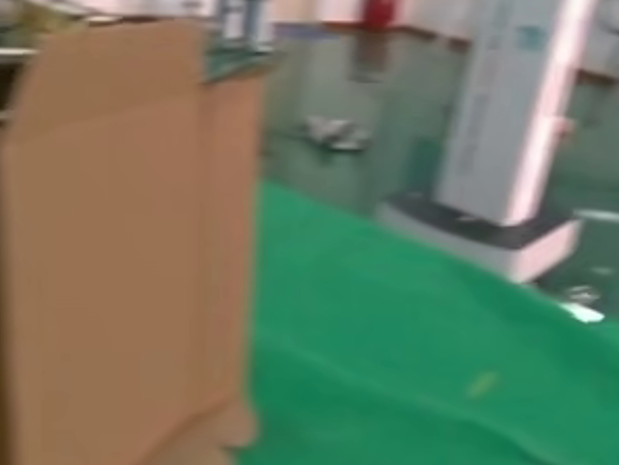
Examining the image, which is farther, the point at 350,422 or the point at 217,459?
the point at 350,422

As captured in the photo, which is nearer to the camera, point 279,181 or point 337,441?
point 337,441

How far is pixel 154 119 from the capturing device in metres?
0.452

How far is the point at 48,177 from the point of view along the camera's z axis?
0.382 meters

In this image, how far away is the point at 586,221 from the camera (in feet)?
12.330

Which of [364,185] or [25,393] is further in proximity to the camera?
[364,185]

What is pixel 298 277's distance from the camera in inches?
34.13

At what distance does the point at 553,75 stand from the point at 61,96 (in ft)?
7.687

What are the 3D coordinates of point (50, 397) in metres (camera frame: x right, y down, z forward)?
(-0.131, 0.084, 0.421)

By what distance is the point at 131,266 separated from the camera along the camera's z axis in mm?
466

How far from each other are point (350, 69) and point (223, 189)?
6127 millimetres

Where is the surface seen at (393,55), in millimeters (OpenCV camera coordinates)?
(787, -1662, 7527)

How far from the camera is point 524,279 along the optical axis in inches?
102.08

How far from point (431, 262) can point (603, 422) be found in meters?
0.303

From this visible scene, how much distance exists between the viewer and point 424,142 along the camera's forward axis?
4.795 metres

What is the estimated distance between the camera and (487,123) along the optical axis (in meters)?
2.620

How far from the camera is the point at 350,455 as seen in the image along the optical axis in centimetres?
59.7

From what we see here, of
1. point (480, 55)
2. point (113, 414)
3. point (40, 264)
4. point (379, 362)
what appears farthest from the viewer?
point (480, 55)

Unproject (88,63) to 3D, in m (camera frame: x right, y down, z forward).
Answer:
(-0.106, -0.081, 0.388)

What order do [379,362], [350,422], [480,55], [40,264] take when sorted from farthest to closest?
[480,55] > [379,362] > [350,422] > [40,264]

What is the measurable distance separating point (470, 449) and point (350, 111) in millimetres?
4637

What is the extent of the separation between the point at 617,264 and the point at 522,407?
280.2 cm

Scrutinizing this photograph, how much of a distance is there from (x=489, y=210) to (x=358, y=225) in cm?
174.4
